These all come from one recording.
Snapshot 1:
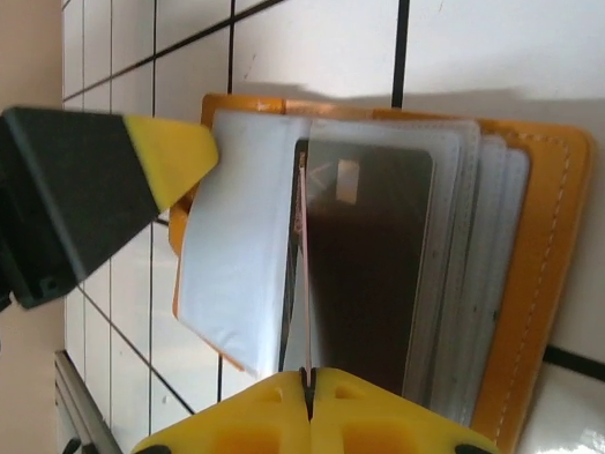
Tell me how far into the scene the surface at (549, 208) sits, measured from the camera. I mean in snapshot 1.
9.3 cm

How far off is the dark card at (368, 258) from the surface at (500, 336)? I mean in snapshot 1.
3.5 cm

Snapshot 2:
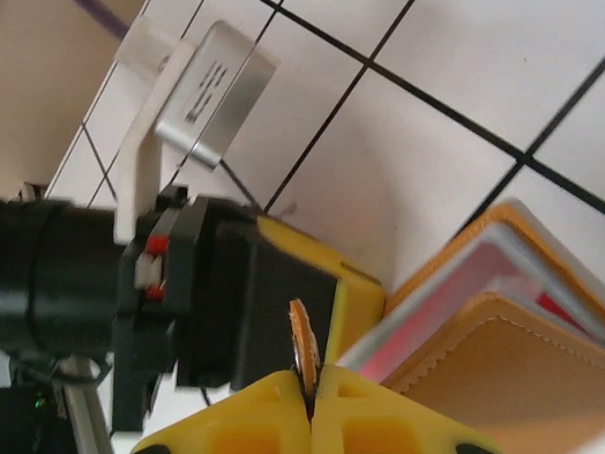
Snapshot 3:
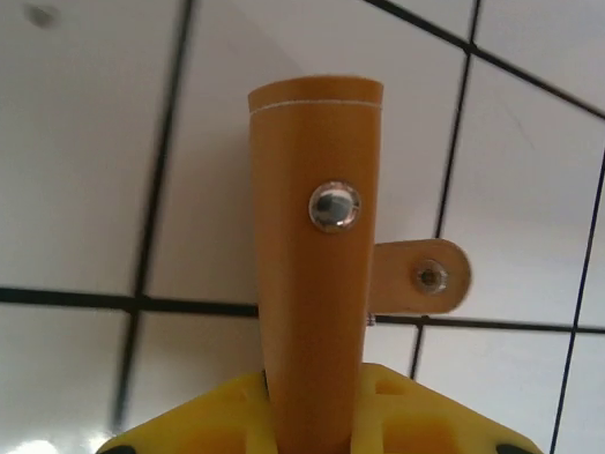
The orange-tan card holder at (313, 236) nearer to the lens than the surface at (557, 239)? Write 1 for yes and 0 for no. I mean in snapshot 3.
1

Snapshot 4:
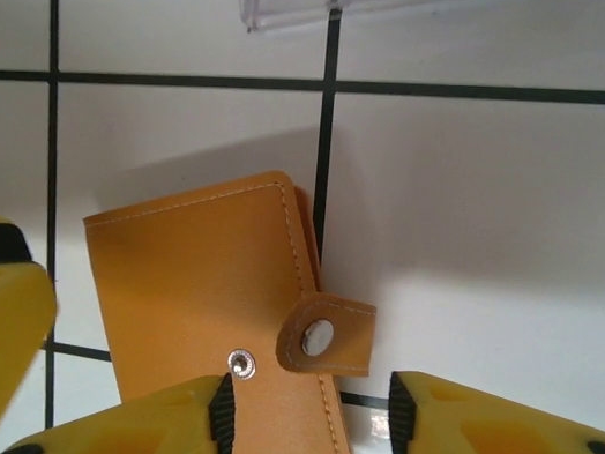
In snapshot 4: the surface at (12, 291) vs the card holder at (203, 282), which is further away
the card holder at (203, 282)

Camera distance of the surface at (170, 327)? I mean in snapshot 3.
12.0 cm

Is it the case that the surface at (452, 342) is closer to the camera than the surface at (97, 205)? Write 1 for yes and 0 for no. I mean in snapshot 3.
0

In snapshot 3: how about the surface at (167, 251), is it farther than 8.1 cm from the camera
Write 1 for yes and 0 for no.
1

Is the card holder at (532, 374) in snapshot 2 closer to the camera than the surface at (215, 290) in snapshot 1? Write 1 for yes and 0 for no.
1

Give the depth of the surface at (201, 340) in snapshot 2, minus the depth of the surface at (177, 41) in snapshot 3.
5.1 cm

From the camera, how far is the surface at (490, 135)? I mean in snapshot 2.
18.5 cm

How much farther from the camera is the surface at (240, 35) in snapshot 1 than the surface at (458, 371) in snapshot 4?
5.4 cm

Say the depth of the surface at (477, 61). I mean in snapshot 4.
13.3 cm

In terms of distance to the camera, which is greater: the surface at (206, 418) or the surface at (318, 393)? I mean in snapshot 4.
the surface at (318, 393)

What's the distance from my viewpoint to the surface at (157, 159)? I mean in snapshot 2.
15.7 cm

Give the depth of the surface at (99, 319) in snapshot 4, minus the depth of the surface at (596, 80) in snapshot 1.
7.9 cm

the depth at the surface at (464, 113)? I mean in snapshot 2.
19.4 cm

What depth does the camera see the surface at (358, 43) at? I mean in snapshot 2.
24.5 cm

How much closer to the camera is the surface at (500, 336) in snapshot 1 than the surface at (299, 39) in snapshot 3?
3.0 cm

